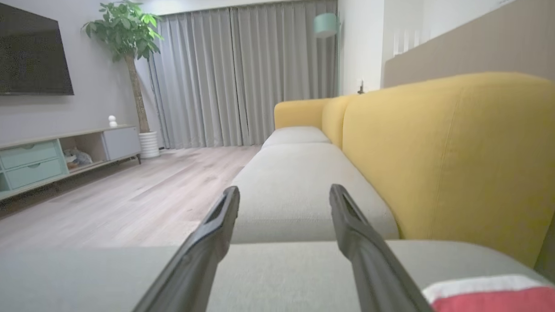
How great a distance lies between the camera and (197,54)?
3548 millimetres

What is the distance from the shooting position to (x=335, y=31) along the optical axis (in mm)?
2900

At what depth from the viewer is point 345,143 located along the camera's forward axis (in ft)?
4.649

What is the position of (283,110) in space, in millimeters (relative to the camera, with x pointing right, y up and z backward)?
(80, 577, -2945)

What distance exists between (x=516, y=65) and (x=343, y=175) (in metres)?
0.580

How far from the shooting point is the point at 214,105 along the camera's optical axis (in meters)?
3.688

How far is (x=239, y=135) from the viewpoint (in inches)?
147.67

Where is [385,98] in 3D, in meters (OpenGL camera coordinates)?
(0.394, 0.208, -0.828)

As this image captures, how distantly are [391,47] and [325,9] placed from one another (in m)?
2.172

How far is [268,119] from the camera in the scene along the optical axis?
367.0 cm

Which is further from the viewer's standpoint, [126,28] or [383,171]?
[126,28]

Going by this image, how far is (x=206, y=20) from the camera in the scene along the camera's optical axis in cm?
344.2

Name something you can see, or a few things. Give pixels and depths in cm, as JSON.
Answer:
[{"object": "TV cabinet", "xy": [44, 157], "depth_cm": 175.0}]

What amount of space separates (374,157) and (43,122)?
2.857m

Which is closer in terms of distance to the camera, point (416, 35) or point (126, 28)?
point (416, 35)

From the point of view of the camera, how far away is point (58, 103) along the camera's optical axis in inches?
87.87

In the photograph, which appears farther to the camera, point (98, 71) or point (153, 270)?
point (98, 71)

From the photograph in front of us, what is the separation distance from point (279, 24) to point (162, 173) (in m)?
2.633
